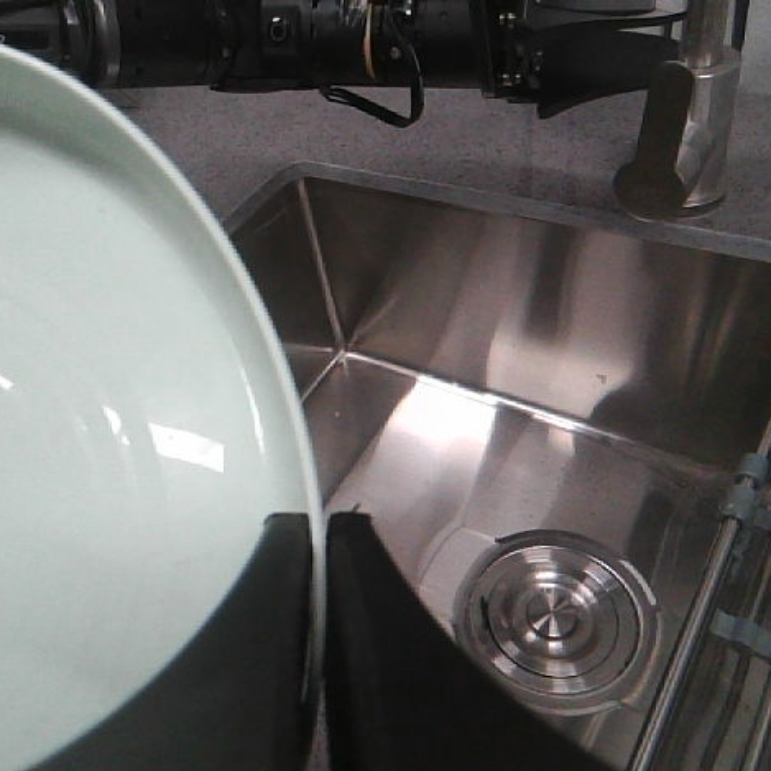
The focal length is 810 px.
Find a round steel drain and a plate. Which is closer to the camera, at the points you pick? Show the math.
Round steel drain: pixel (558, 615), depth ≈ 56.4 cm
Plate: pixel (53, 439), depth ≈ 15.6 cm
Compare the depths: 15.6 < 56.4
Answer: plate
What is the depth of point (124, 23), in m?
0.406
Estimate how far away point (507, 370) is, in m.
0.676
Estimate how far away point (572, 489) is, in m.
0.630
